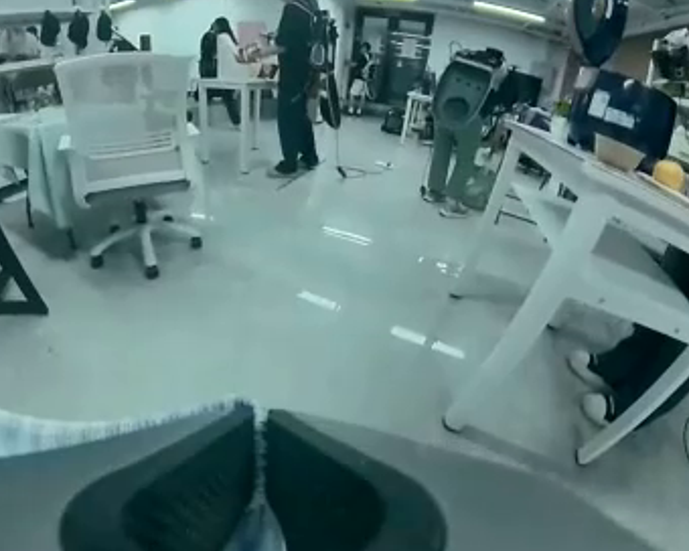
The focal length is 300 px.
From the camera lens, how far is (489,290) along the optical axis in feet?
5.005

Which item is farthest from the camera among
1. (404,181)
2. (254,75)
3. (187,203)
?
(404,181)

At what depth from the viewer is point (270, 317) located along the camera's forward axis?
1104 millimetres

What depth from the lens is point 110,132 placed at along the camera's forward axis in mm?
799

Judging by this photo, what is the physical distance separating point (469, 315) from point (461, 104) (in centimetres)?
128.2

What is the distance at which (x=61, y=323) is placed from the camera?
0.826 meters

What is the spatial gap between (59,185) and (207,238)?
77.8 cm

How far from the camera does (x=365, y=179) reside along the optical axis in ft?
8.571

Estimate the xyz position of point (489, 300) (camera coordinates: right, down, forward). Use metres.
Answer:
(0.686, 0.121, 1.455)

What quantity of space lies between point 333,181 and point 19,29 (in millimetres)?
2908

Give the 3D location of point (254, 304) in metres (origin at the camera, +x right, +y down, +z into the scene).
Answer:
(-0.342, 0.116, 1.142)

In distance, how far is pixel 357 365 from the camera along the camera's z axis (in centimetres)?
100.6

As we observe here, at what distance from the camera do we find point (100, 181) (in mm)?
851

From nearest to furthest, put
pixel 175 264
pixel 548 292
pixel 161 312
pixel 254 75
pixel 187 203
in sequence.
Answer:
pixel 548 292, pixel 161 312, pixel 175 264, pixel 187 203, pixel 254 75

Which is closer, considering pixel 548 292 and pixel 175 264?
pixel 548 292

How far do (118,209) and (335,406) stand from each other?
1.687m

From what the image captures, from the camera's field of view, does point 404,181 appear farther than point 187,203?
Yes

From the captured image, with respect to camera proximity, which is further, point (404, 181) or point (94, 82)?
point (404, 181)

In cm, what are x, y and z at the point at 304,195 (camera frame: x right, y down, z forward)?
(-26.7, -56.9, 212.5)

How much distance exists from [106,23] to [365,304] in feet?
9.674

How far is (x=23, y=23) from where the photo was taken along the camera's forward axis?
997 mm

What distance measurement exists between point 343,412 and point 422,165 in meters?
3.016

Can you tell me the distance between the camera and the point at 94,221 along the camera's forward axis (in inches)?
54.52
